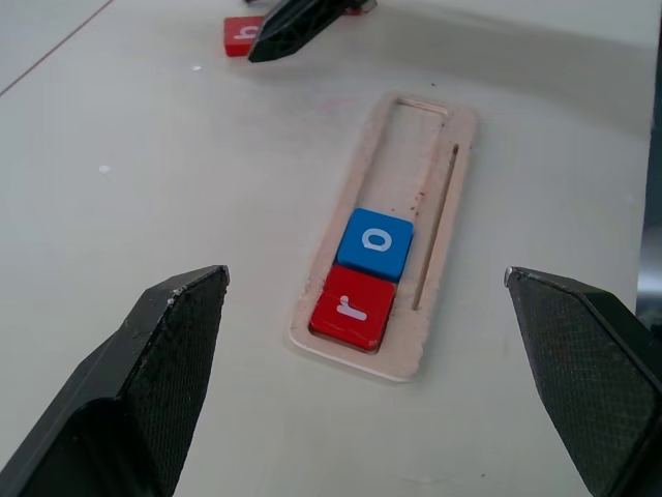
Held up at the same distance, which would hide a larger area of the wall behind it, the wooden tray at (410, 166) or the red tile at (350, 315)?
the wooden tray
In a largest-first ranking, would it be wrong to place the wooden tray at (410, 166) behind the red tile at (350, 315)?
yes
